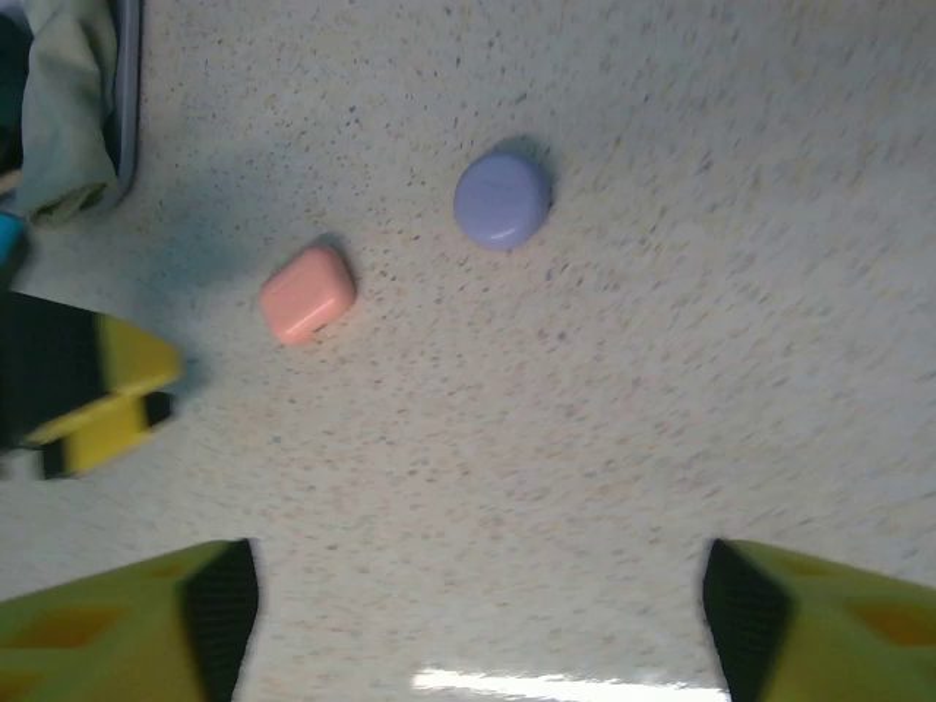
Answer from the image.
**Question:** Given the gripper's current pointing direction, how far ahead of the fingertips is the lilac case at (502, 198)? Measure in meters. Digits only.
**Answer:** 0.217

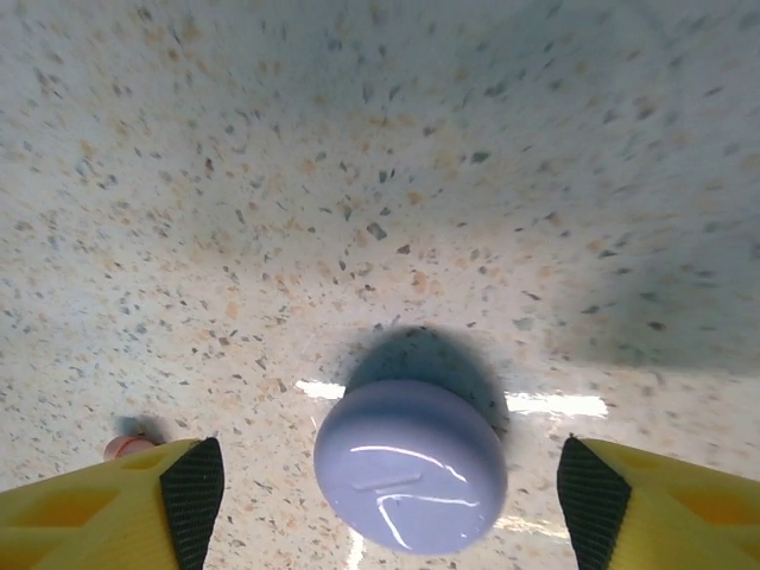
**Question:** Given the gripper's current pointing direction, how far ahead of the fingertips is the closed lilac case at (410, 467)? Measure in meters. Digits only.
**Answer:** 0.011

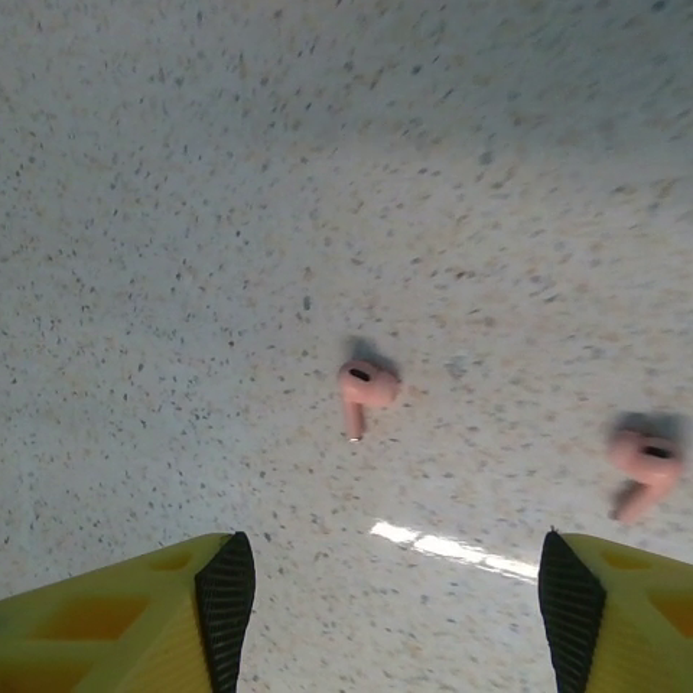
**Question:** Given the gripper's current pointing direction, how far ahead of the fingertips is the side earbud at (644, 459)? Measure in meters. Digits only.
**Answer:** 0.070

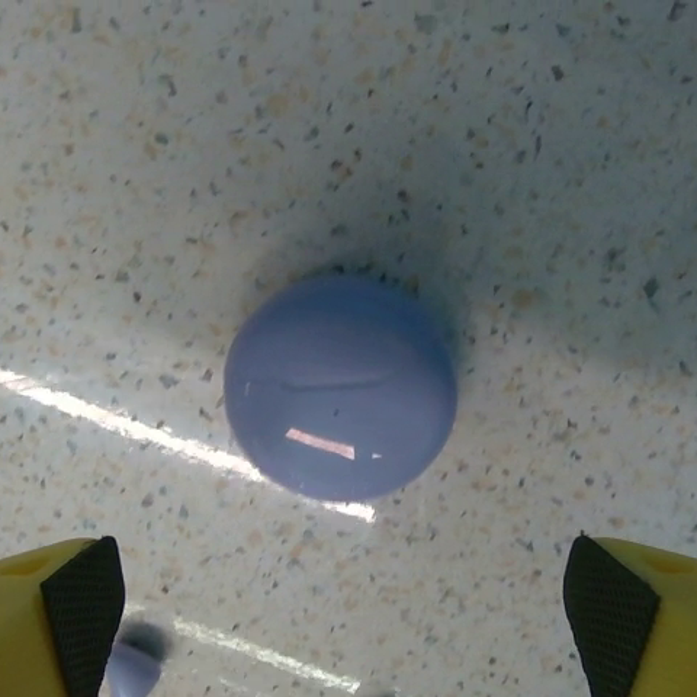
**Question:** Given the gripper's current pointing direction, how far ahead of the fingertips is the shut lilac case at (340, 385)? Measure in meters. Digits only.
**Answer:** 0.030

